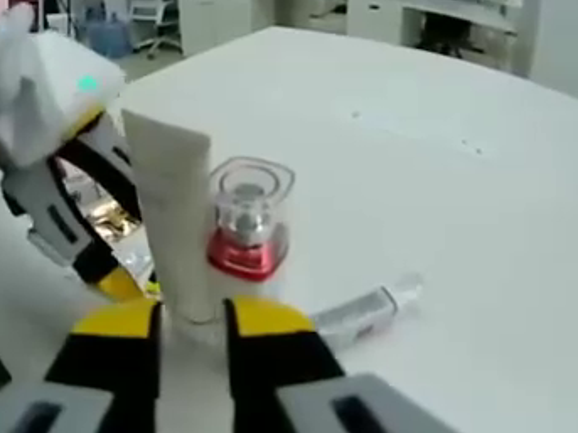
Camera distance of the surface at 262,197? Report lengths in cm. -> About 16.0 centimeters.
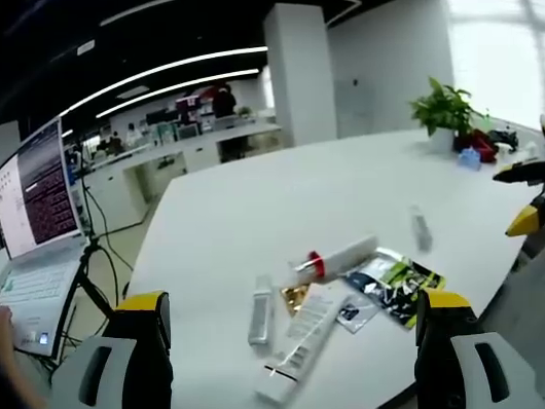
Camera distance of the red cap near 318,264? Report lengths in cm. -> About 32.8 centimeters.
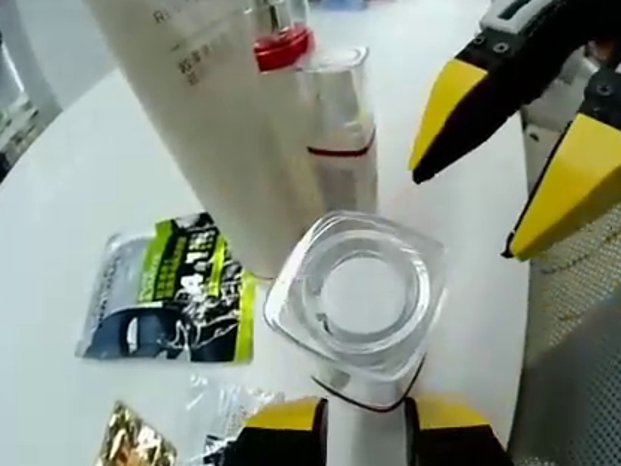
Camera distance of the surface at 276,256? Report lengths in cm. -> About 14.8 centimeters.
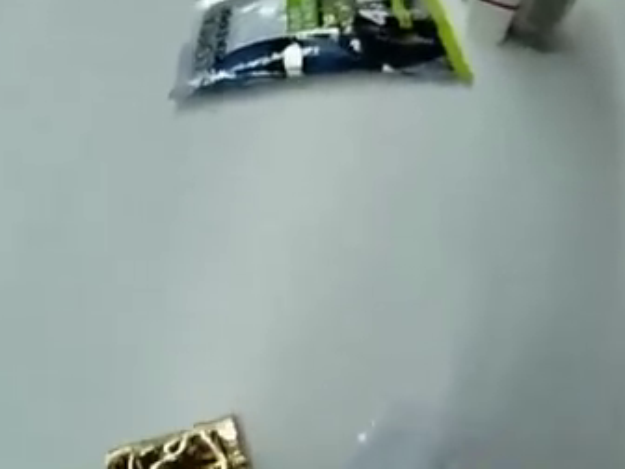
Camera distance of the smooth white table near 99,255? Report lengths in cm. -> About 16.9 centimeters.
